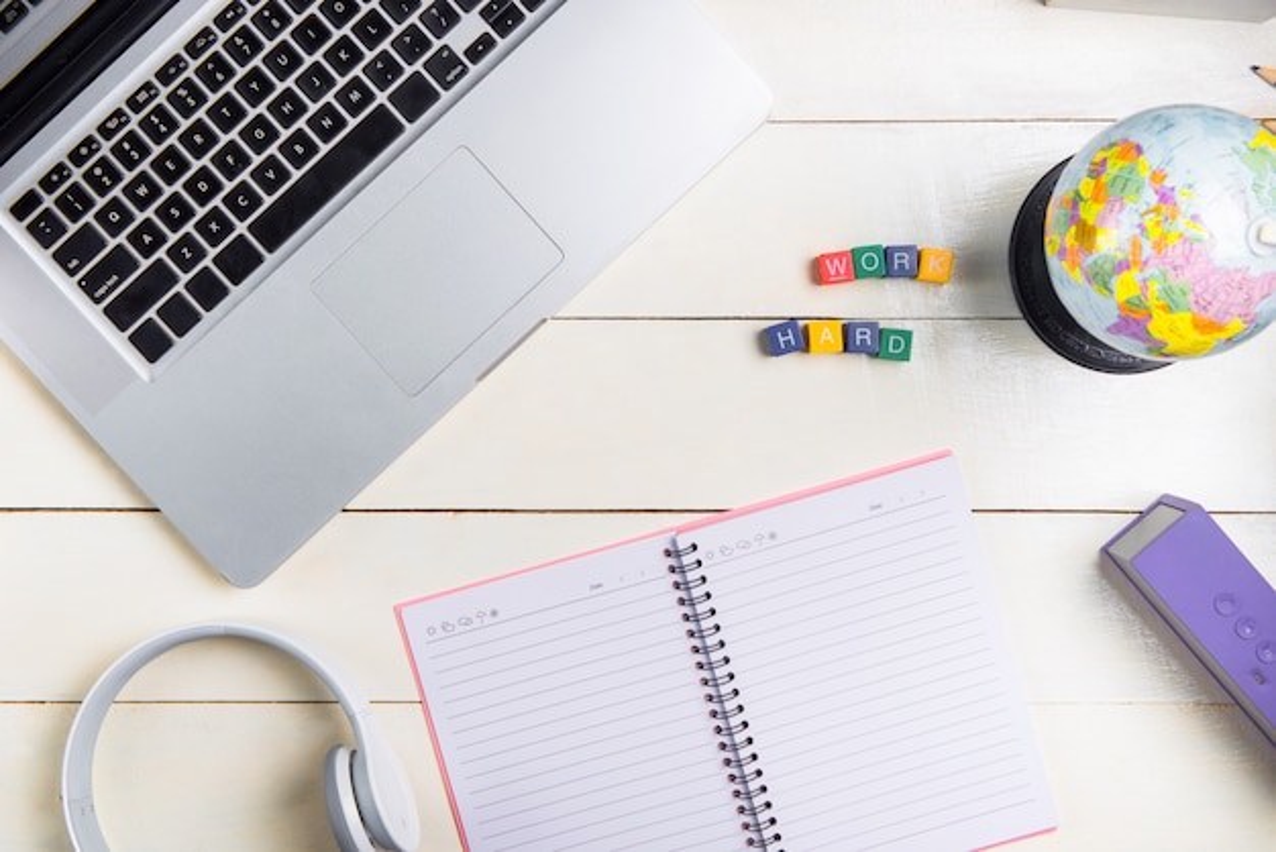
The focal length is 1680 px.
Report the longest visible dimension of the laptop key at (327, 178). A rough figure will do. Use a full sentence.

Measured along its longest side, the laptop key at (327, 178) is about 9 cm.

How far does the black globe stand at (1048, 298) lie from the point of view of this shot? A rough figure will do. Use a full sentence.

From the viewpoint of this photo, the black globe stand at (1048, 298) is 85 cm away.

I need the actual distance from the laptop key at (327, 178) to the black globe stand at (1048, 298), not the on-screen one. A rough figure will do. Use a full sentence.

The direct distance between the laptop key at (327, 178) and the black globe stand at (1048, 298) works out to 36 cm.

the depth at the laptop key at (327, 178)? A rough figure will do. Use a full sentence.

The distance from the camera to the laptop key at (327, 178) comes out to 83 cm.

